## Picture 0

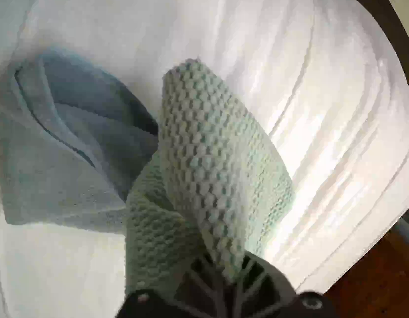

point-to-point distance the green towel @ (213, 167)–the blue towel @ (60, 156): 13.1 cm
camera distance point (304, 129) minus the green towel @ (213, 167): 17.8 cm
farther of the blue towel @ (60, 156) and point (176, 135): The blue towel @ (60, 156)
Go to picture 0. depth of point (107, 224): 22.2 cm
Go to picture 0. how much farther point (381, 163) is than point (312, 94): 11.9 cm
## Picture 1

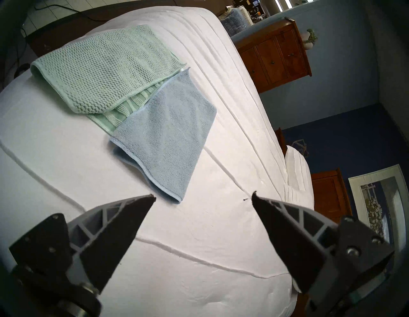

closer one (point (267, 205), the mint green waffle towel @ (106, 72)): Point (267, 205)
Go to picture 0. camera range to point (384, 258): 127.0 cm
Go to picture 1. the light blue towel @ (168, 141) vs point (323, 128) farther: Point (323, 128)
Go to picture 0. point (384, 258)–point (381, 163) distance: 135.5 cm
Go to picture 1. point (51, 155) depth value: 13.1 cm
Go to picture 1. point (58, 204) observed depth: 12.7 cm
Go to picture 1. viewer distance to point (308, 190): 119.5 cm
